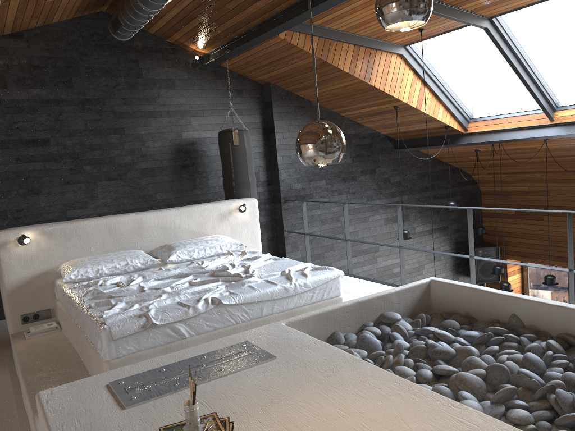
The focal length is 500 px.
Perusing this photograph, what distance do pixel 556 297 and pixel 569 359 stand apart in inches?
307

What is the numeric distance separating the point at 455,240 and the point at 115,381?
27.2 feet

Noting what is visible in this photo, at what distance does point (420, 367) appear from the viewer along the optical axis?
8.17ft

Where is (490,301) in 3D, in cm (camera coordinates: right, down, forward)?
(127, 55, 312)

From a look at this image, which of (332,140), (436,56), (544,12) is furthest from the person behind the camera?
(436,56)

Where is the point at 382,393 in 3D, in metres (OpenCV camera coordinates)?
(0.37, 0.70, 1.94)

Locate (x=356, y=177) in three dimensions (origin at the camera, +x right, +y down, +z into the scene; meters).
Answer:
(1.13, -0.61, 8.14)

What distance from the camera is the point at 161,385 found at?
2163 millimetres

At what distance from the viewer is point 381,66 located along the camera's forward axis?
650 cm

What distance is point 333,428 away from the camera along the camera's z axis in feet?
5.65

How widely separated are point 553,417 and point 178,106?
574 centimetres

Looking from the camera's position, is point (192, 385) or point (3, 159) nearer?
point (192, 385)

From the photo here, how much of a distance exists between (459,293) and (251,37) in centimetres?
375

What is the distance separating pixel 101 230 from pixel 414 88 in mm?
4496

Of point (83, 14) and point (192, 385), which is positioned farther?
point (83, 14)

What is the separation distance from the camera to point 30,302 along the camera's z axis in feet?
14.6

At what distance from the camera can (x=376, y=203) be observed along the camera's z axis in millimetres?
5762

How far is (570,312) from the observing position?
8.85 feet

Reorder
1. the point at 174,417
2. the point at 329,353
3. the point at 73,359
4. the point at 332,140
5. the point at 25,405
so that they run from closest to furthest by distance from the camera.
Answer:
the point at 332,140 → the point at 174,417 → the point at 329,353 → the point at 25,405 → the point at 73,359

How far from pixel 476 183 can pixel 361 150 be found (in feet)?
9.85

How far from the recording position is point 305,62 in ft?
20.3

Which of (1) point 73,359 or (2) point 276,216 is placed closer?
(1) point 73,359

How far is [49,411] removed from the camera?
2030 millimetres
